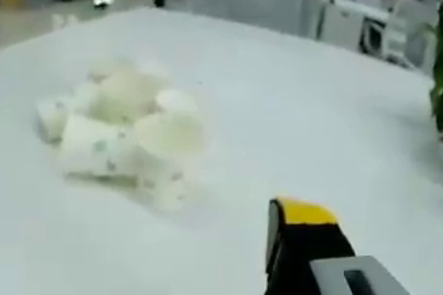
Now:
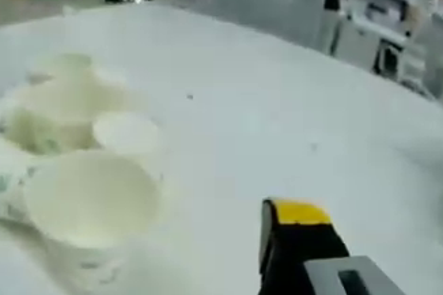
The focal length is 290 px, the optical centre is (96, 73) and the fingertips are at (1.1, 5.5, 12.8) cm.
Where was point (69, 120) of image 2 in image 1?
[137, 99]
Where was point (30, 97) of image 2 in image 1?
[104, 89]
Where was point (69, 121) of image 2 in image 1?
[137, 101]
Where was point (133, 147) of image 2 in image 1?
[186, 108]
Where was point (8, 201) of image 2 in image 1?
[107, 158]
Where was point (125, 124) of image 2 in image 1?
[177, 96]
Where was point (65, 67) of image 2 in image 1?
[116, 67]
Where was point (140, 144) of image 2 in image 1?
[188, 107]
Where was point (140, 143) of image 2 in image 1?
[188, 106]
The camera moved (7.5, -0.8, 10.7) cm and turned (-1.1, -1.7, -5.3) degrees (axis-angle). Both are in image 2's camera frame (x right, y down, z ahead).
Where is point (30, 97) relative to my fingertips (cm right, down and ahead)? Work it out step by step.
In image 1: (104, 89)
Lens distortion: small
With the camera's turn undone = (104, 89) rotated by (1.1, 1.7, 5.3) degrees = (111, 85)
Shift in x = 111 − 30 = 81 px
Pixels from centre = 111 − 96 = 15 px
Depth = (focal length × move right − pixels from centre × move ahead) ÷ shift = (290 × 7.5 − 15 × 10.7) ÷ 81 = (2175 − 160.5) ÷ 81 = 2014.5 ÷ 81 = 24.9 cm
Right of the camera = (x − centre x) × depth ÷ focal length = (30 − 96) × 24.9 ÷ 290 = -5.7 cm
Down from the camera = (y − centre y) × depth ÷ focal length = (97 − 73) × 24.9 ÷ 290 = 2.1 cm
From the fingertips = (right, down, depth) − fingertips = (-5.7, 2.1, 24.9) − (1.1, 5.5, 12.8) = (-6.8, -3.4, 12.1) cm
Is that point where the fingertips would close? no
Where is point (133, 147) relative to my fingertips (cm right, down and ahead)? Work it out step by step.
In image 1: (186, 108)
Lens distortion: small
With the camera's turn undone = (186, 108) rotated by (1.1, 1.7, 5.3) degrees = (192, 111)
Shift in x = 192 − 133 = 59 px
Pixels from centre = 192 − 96 = 96 px
Depth = (focal length × move right − pixels from centre × move ahead) ÷ shift = (290 × 7.5 − 96 × 10.7) ÷ 59 = (2175 − 1027.2) ÷ 59 = 1147.8 ÷ 59 = 19.5 cm
Right of the camera ≈ 2.6 cm
Down from the camera ≈ 5.1 cm
From the fingertips = (right, down, depth) − fingertips = (2.6, 5.1, 19.5) − (1.1, 5.5, 12.8) = (1.5, -0.4, 6.7) cm
Is that point where the fingertips would close? no
